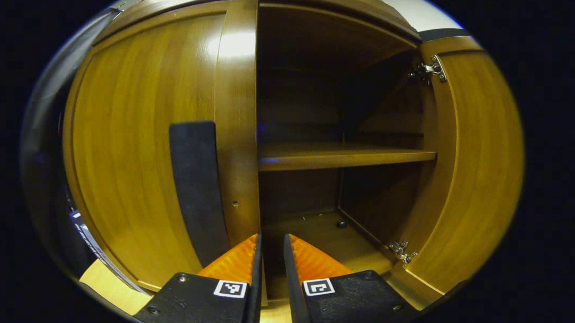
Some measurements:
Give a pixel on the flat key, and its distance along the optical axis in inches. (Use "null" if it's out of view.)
null
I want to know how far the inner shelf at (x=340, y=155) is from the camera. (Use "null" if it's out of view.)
About 5.8 in from the camera.
